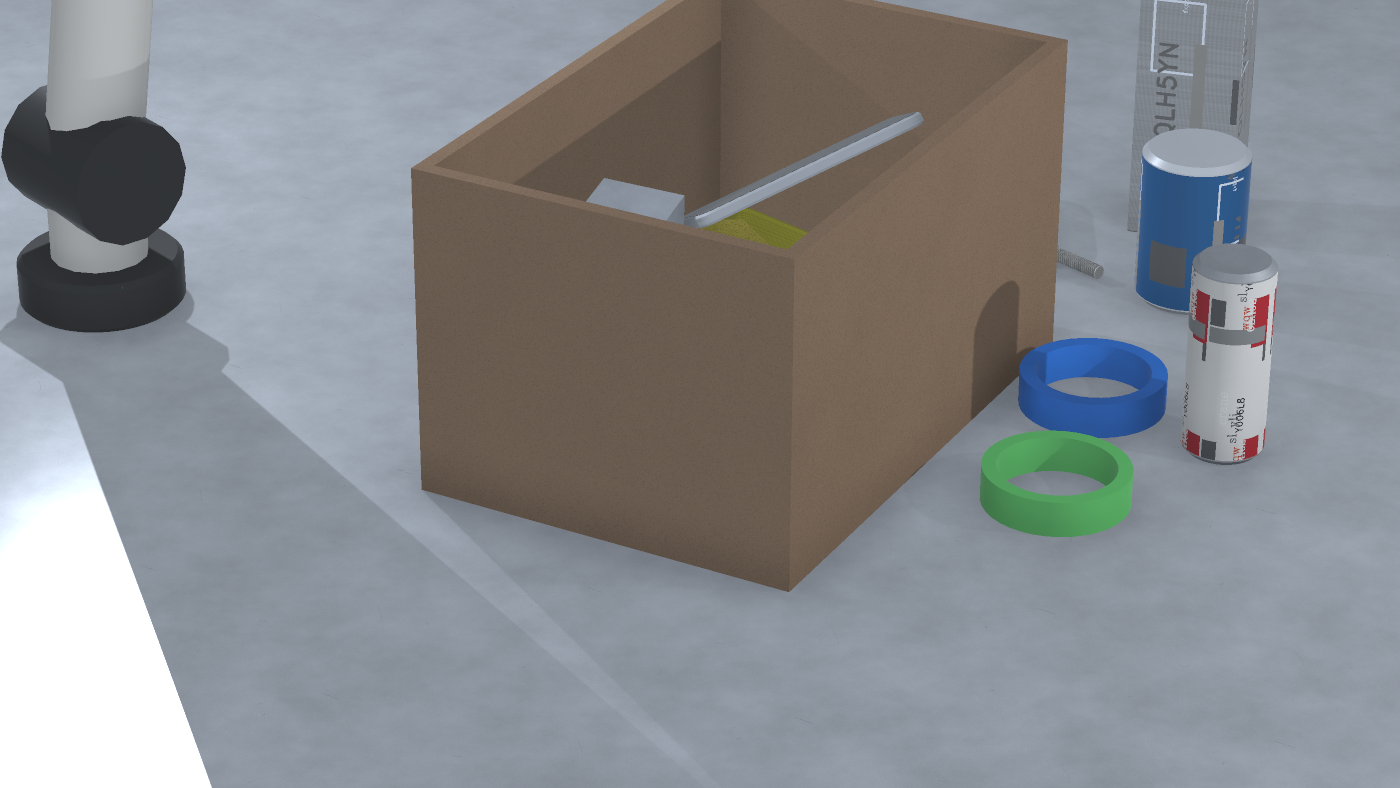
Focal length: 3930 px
Input: I want to know how far the point at <1165, 572> is from the phone at <802, 170>. (Unit: metres)
Output: 0.34 meters
Input: What's the straight distance from the can at <1187, 209> over to the point at <1301, 688>, in metres?
Output: 0.49 meters
Input: Report the depth value at the can at <1187, 209>. (Unit: metres)
Output: 2.64 meters
Input: Need to know if the point at <1079, 280> is further from the camera than the point at <1301, 688>.
Output: Yes
Input: Tell me the distance from the viewpoint to the phone at <802, 170>. (Unit: metres)
Output: 2.44 meters
Input: Is it the case that the point at <749, 404> lies farther from the camera than the point at <1389, 42>?
Output: No
